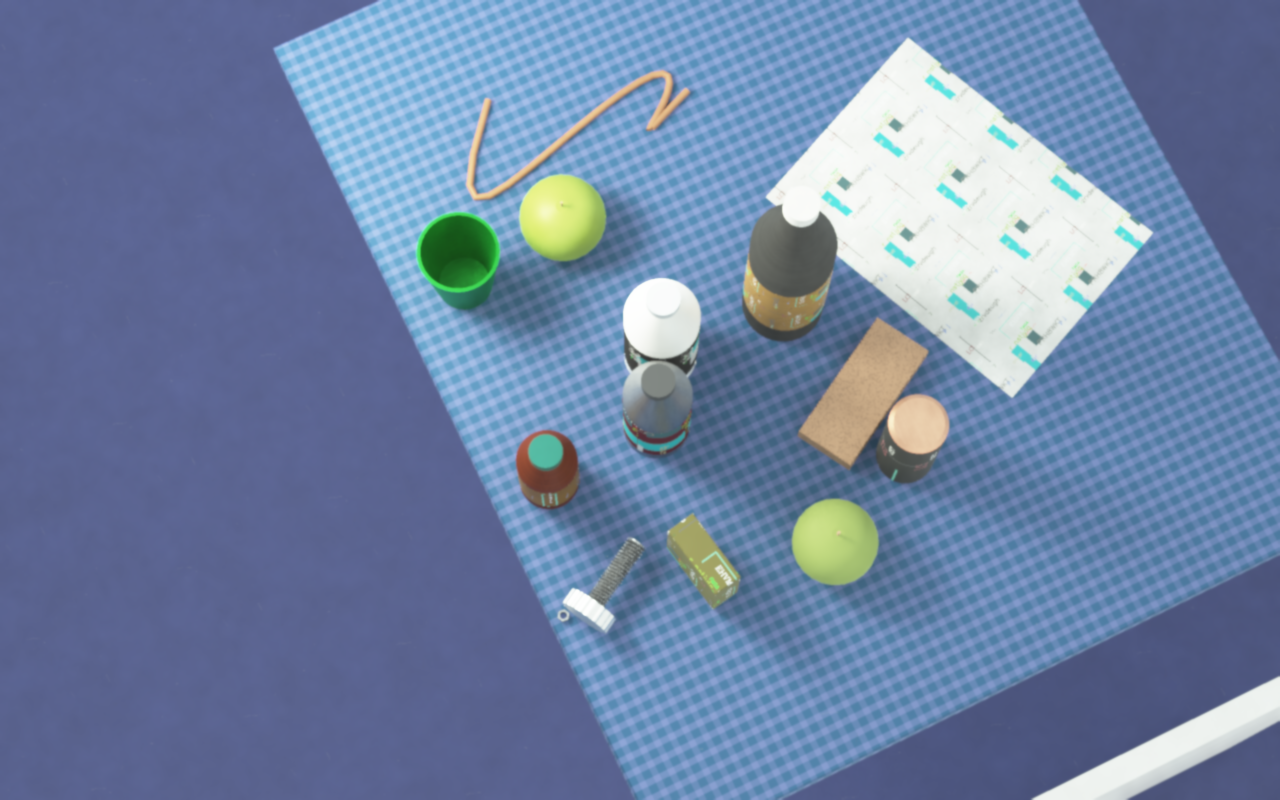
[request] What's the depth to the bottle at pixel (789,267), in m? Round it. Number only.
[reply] 2.4
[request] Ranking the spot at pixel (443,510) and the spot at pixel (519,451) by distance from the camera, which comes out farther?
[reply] spot at pixel (443,510)
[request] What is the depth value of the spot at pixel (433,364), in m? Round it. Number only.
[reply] 2.6
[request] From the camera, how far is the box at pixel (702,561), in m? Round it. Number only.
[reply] 2.4
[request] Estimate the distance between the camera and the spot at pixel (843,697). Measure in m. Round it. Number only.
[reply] 2.5
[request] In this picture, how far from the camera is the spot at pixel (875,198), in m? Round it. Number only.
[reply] 2.6
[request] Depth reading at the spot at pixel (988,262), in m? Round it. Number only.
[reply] 2.6
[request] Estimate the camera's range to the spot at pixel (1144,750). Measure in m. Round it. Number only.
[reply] 2.1
